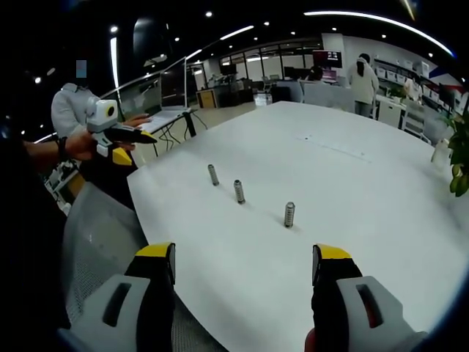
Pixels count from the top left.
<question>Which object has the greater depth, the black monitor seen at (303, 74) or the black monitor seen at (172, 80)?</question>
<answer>the black monitor seen at (303, 74)</answer>
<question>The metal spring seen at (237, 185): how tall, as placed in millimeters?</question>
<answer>55 millimetres</answer>
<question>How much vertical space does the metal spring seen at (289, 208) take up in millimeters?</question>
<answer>56 millimetres</answer>
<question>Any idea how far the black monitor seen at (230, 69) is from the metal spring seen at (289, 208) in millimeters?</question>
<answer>5453 millimetres</answer>
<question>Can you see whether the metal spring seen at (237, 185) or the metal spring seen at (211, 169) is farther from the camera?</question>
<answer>the metal spring seen at (211, 169)</answer>
